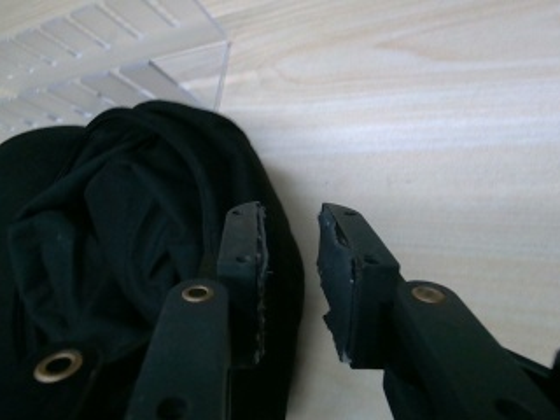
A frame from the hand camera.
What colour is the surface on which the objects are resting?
Pale beige
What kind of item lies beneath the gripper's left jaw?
A dark fabric item
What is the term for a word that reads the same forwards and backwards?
A palindrome
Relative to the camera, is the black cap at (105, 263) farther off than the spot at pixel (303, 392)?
yes
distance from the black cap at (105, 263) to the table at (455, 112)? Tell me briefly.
I get 22.6 cm.
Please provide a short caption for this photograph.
Open gripper above a tabletop
